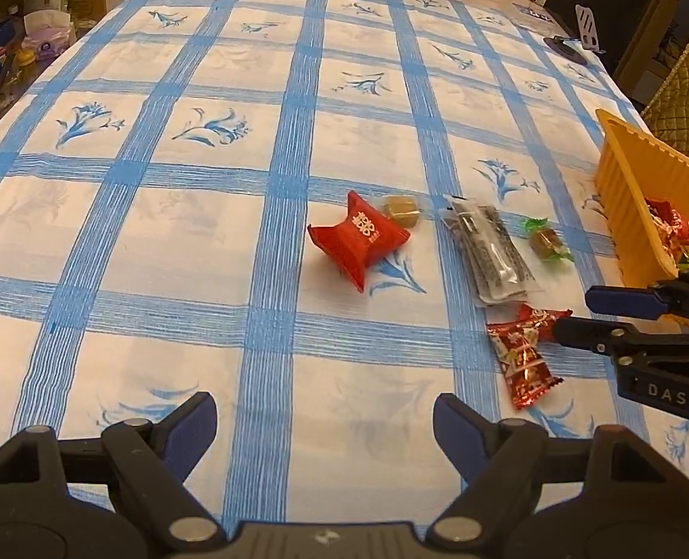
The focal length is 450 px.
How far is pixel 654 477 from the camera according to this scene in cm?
6.5

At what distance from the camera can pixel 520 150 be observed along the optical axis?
40.4cm

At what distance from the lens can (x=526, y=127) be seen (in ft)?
1.429

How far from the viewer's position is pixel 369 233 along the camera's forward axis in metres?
0.262

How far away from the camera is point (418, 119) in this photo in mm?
392

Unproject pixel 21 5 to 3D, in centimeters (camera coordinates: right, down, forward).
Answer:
(-94.6, -83.0, 89.5)

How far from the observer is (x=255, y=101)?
1.194 feet

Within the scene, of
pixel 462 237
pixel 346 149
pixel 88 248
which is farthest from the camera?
pixel 346 149

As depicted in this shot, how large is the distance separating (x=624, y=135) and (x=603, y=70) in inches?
15.99

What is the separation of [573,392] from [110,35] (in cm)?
56.3

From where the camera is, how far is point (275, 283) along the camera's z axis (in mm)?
260

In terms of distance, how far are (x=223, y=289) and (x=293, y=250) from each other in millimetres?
51

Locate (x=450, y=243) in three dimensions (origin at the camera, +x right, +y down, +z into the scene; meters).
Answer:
(0.073, -0.025, 0.308)

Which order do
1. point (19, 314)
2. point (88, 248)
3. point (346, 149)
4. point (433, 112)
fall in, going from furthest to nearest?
point (433, 112)
point (346, 149)
point (88, 248)
point (19, 314)

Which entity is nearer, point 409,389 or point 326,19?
point 409,389

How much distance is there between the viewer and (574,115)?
492mm

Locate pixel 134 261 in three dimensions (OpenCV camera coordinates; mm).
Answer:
(-125, -11, 250)

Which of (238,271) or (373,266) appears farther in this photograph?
(373,266)

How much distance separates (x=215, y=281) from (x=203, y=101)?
18.9 centimetres

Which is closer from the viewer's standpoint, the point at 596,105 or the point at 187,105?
the point at 187,105

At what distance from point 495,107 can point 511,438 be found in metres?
0.439

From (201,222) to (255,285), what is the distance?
0.195 feet

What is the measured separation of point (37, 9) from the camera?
890 millimetres
